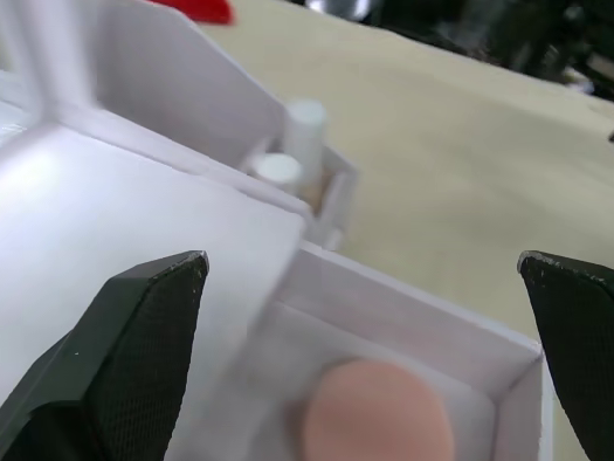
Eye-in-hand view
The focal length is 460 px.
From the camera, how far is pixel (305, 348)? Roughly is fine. Roughly 10 in from the viewpoint.
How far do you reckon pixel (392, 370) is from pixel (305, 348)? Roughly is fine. My estimate is 3 in.
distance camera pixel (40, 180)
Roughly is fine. Around 8 in.
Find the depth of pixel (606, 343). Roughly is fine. Pixel (606, 343) sits about 3 in away.
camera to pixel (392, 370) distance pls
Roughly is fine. That's 7 in.
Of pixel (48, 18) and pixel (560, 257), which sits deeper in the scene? Farther: pixel (48, 18)
